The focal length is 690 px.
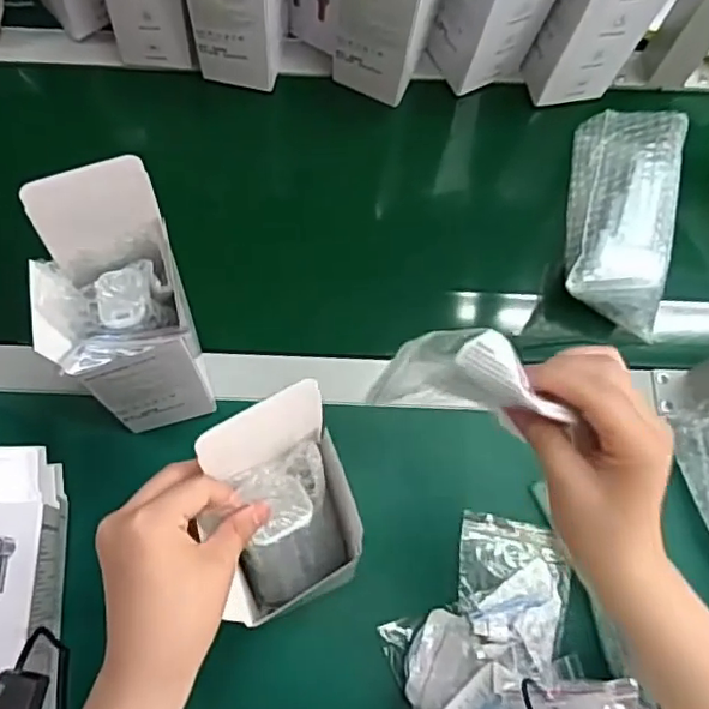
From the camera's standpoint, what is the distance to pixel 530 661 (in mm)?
522

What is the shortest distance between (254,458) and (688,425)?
39.9 centimetres

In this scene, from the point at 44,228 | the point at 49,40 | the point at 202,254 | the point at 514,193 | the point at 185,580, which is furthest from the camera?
the point at 202,254

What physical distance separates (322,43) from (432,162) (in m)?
0.19

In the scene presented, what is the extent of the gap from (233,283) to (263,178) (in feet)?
0.54

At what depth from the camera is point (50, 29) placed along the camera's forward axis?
69.3cm

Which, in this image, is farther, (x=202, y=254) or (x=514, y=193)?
(x=202, y=254)

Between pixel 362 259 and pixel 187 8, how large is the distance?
0.43 meters

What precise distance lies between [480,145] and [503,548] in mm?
470

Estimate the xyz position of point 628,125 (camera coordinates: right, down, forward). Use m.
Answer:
(0.244, -0.208, 0.652)

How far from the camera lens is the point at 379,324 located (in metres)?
1.02

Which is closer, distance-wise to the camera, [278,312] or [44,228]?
[44,228]

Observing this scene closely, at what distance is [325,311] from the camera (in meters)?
1.01

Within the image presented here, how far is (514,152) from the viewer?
0.79m

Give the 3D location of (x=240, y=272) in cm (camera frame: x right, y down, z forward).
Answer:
(-16.2, -11.5, 95.8)

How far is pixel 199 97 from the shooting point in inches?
30.17

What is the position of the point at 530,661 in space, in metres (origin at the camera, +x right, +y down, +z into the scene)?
(0.128, 0.226, 0.522)

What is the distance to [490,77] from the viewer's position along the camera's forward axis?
702 millimetres

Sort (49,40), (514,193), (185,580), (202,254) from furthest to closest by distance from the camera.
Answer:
1. (202,254)
2. (514,193)
3. (49,40)
4. (185,580)

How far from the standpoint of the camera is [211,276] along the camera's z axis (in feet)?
3.12

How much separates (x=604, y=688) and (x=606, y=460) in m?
0.21

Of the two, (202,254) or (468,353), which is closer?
(468,353)

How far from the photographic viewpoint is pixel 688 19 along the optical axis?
654 millimetres
